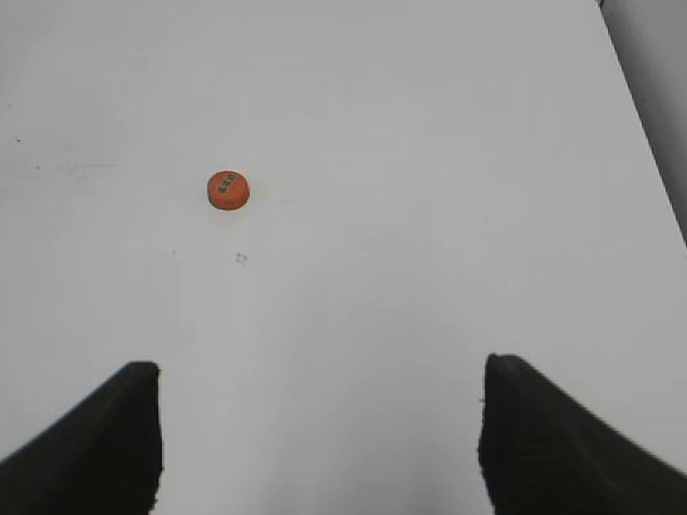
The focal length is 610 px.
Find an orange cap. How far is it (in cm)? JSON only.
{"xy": [230, 192], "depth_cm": 42.6}
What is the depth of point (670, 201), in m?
0.498
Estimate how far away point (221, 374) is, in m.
0.359
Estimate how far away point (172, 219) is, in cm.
42.6
